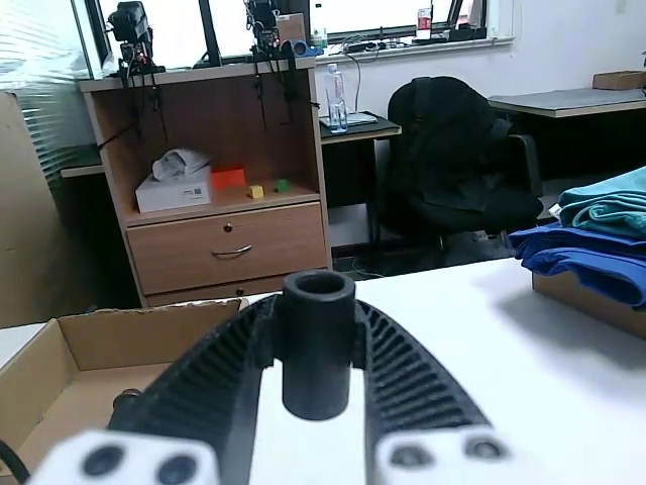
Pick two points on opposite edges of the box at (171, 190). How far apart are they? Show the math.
True size: about 15.1 cm
Endpoints: (137, 196), (207, 184)
Size in the image = sqrt((207 - 137)^2 + (196 - 184)^2) = 71 px
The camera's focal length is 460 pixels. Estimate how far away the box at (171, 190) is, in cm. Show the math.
Depth = focal length * true size / size in the image = 460 * 15.1 / 71 = 97.8 cm
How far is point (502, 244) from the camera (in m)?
1.48
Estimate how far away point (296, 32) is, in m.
1.48
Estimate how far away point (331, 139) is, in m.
1.24
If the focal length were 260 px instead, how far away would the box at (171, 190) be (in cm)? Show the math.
Depth = focal length * true size / size in the image = 260 * 15.1 / 71 = 55.3 cm
